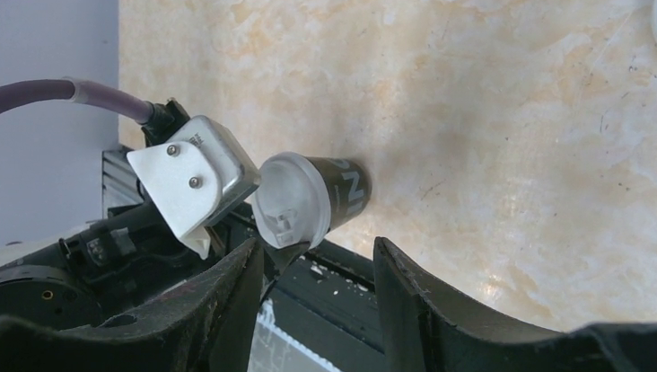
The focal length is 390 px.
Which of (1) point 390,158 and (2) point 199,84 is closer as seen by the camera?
(1) point 390,158

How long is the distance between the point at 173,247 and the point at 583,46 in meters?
0.319

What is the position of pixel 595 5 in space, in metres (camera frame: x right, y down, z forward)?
(0.191, -0.129, 0.277)

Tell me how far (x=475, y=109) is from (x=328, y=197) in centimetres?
14.9

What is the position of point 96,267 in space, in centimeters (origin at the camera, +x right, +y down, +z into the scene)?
(-13.1, 4.6, 21.6)

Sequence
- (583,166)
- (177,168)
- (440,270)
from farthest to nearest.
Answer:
(440,270) → (583,166) → (177,168)

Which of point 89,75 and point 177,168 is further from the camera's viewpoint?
point 89,75

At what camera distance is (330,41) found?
1.370 feet

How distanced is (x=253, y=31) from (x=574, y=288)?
439mm

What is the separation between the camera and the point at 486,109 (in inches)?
13.03

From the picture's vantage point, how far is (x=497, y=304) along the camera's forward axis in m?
0.345

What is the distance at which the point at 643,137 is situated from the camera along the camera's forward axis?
27.0 cm

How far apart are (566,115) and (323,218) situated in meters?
0.205

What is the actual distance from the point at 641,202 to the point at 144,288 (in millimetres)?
341

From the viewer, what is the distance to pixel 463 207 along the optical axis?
1.160 feet

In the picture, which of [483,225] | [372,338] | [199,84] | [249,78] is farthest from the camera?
[199,84]

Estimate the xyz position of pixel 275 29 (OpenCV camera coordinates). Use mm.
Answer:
(-64, -186, 464)

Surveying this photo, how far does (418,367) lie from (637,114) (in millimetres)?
289

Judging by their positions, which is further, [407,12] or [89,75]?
[89,75]

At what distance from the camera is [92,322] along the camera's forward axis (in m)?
0.204

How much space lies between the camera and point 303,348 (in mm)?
493

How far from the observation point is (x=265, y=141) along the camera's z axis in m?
0.498

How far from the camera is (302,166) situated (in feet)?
1.091
